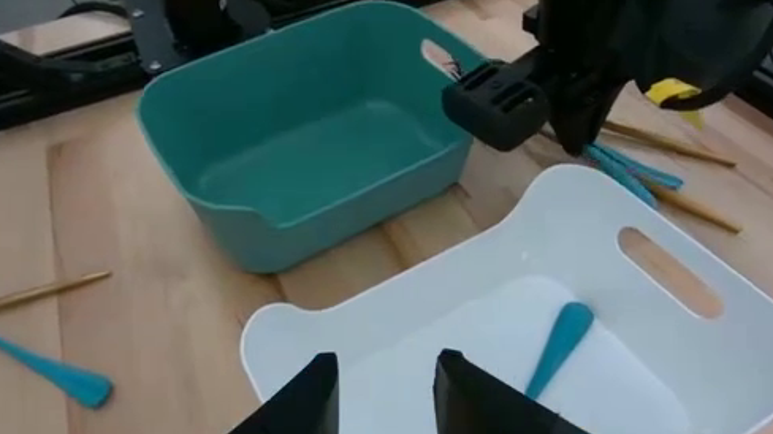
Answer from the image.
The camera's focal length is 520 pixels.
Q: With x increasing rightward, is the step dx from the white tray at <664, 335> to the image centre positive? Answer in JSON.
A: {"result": "no"}
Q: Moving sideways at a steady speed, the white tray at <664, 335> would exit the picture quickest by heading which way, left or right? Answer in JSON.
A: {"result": "right"}
